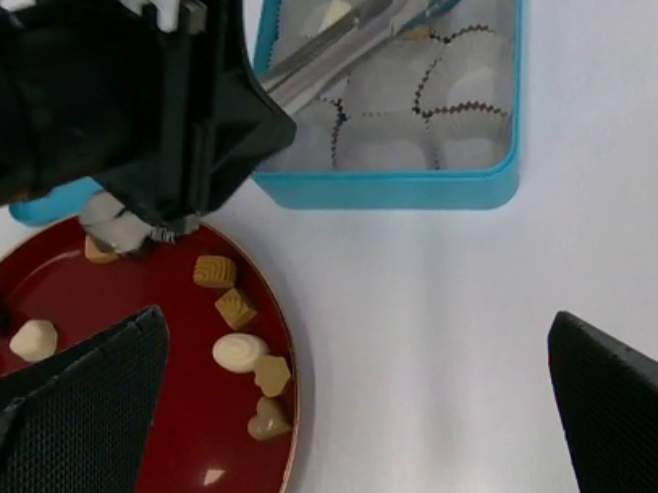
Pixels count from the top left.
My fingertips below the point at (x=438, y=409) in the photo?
no
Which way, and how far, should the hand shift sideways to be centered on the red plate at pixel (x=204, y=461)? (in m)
left by 0.106
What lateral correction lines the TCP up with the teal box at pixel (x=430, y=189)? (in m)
right by 0.043
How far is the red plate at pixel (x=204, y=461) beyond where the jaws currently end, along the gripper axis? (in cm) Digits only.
8.0
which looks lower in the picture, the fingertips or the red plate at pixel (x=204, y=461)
the red plate at pixel (x=204, y=461)
